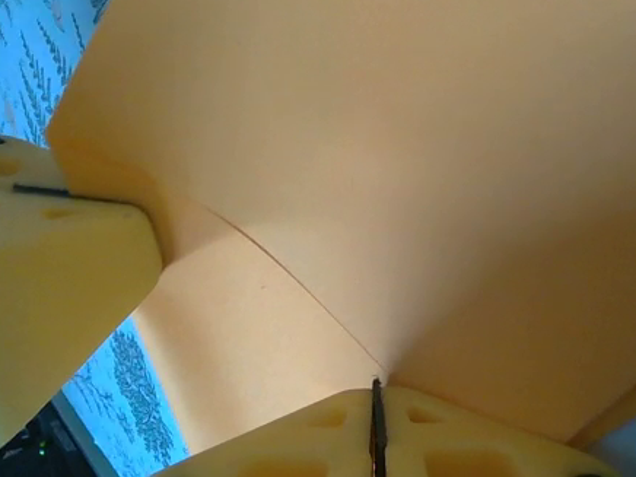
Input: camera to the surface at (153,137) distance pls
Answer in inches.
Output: About 4.2 in.
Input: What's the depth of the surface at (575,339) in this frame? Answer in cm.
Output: 6.4 cm or so.
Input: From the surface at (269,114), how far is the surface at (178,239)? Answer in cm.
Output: approx 3.7 cm
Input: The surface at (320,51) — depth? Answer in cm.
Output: It's roughly 8.1 cm from the lens.
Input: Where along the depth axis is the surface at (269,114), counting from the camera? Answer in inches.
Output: Somewhere near 3.6 in.
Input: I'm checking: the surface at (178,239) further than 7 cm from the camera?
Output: Yep
